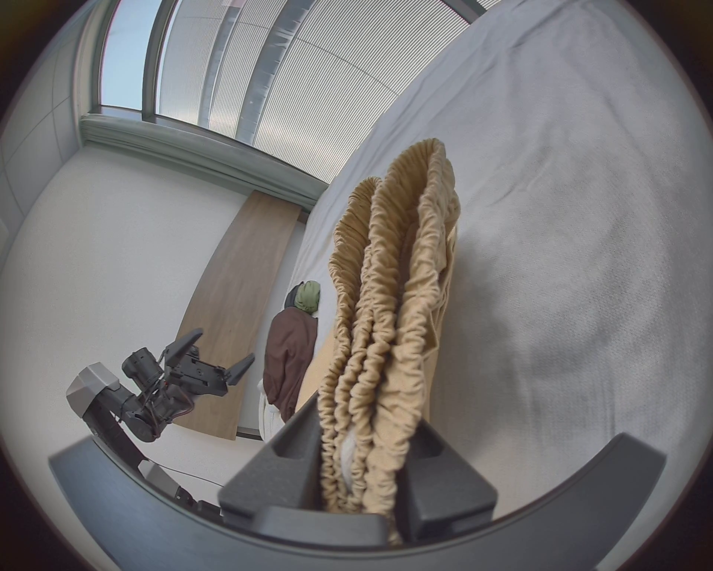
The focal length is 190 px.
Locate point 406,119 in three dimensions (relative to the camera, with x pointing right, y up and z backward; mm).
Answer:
(148, 480, -442)

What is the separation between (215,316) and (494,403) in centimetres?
109.5

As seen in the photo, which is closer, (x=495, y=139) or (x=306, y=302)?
(x=495, y=139)

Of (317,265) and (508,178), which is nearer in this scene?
(508,178)

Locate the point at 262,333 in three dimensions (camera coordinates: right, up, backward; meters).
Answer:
(-0.492, -0.253, -0.941)

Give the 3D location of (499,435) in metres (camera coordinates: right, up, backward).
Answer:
(0.103, -0.107, -0.095)

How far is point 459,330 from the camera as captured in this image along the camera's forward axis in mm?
161

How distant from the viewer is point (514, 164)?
14.2 cm

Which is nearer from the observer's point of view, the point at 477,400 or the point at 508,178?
the point at 477,400

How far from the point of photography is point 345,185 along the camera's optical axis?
74.9 centimetres

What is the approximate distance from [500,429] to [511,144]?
0.901 feet

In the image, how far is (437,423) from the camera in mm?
142

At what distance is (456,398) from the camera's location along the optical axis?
13.9 centimetres

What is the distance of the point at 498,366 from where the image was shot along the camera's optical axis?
11.9 cm

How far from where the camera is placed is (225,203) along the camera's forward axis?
1.132 metres

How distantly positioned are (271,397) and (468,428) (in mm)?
545

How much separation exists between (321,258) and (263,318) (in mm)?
560

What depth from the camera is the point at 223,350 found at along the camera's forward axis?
2.616 ft

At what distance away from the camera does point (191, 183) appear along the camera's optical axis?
3.372 ft

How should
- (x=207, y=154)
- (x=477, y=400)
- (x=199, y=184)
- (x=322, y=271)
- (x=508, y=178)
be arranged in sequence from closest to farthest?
(x=477, y=400) < (x=508, y=178) < (x=322, y=271) < (x=207, y=154) < (x=199, y=184)

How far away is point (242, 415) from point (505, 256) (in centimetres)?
110.4

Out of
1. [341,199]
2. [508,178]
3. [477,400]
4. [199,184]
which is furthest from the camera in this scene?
[199,184]

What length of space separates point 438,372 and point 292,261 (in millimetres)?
1161
